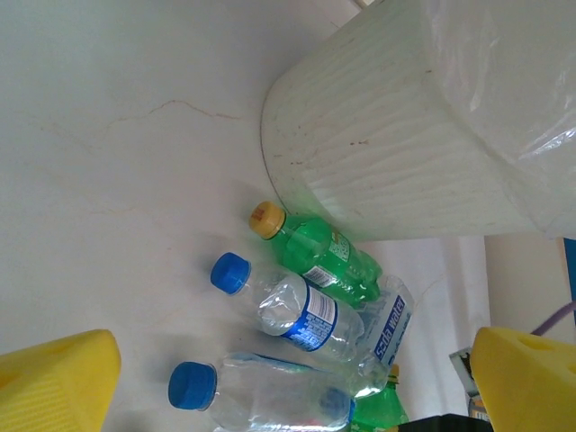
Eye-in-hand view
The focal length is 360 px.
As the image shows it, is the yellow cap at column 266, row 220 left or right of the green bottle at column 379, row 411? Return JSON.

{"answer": "left"}

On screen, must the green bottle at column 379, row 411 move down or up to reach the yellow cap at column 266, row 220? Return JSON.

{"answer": "up"}

